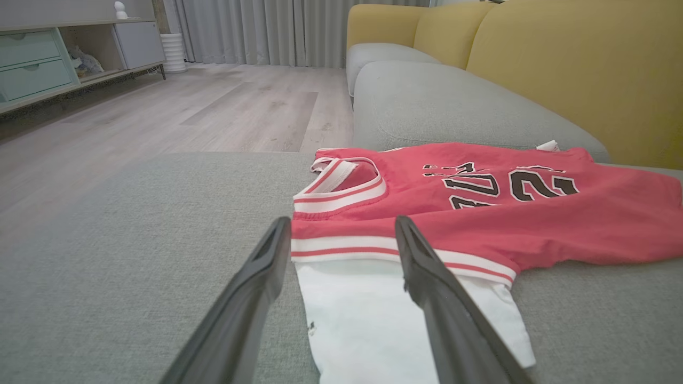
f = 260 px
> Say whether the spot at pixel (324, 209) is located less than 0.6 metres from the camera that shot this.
yep
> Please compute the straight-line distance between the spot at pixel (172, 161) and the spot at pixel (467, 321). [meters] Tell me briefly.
Looks like 0.42 metres.
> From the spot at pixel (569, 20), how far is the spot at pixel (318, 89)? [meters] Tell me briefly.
Somewhere around 1.81 metres.
